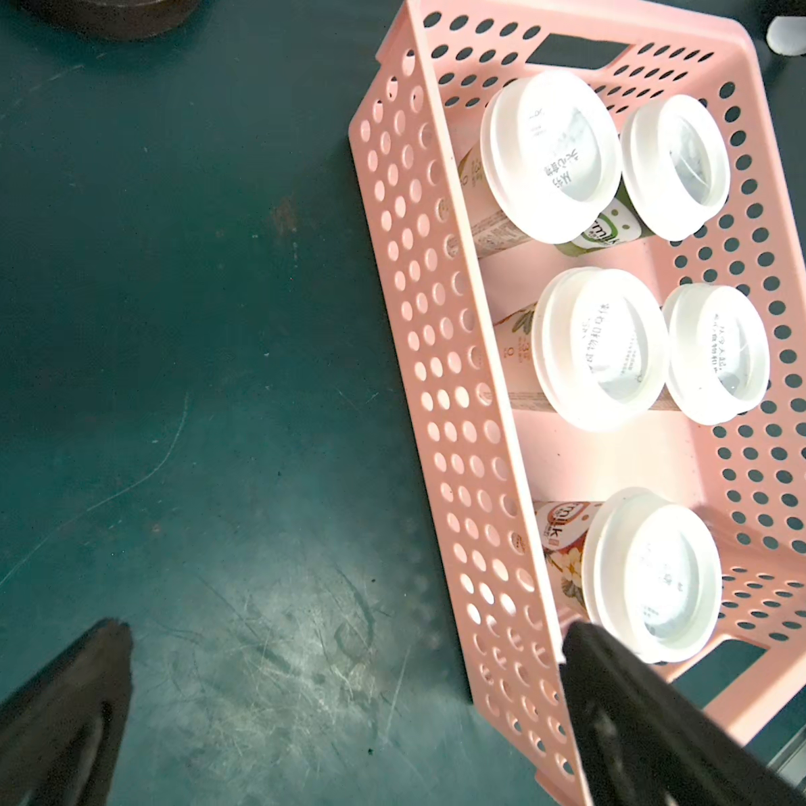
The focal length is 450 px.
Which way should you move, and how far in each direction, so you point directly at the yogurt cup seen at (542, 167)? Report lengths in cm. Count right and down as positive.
[8.7, -8.1]
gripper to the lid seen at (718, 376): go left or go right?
right
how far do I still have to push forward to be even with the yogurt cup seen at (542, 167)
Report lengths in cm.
16.1
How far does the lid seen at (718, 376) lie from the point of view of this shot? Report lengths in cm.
24.4
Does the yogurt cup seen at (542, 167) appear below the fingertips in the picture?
no
